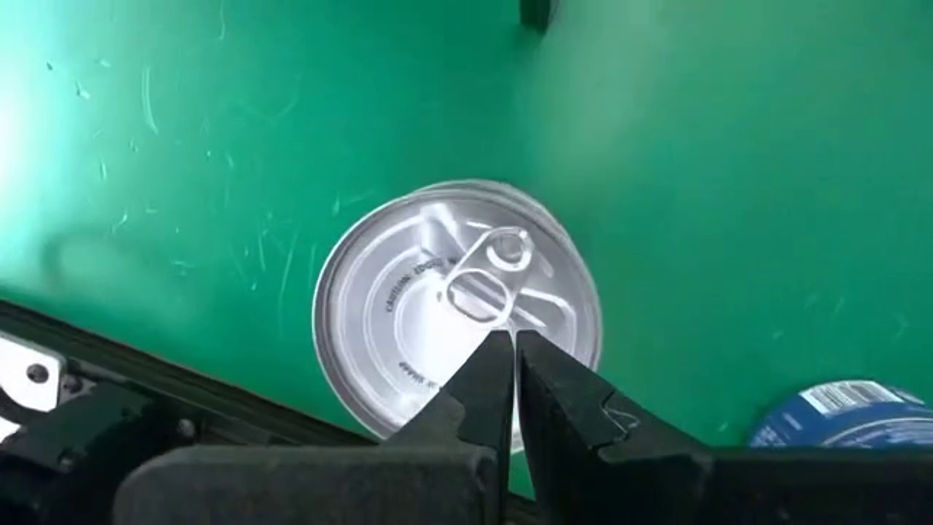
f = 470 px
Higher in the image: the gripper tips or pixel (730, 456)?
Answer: The gripper tips
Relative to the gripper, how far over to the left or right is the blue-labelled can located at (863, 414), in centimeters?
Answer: Right 13.4 centimeters
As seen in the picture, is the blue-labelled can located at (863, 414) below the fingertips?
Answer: Yes
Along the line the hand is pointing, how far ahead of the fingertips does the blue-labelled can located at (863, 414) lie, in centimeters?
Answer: 4.7 centimeters
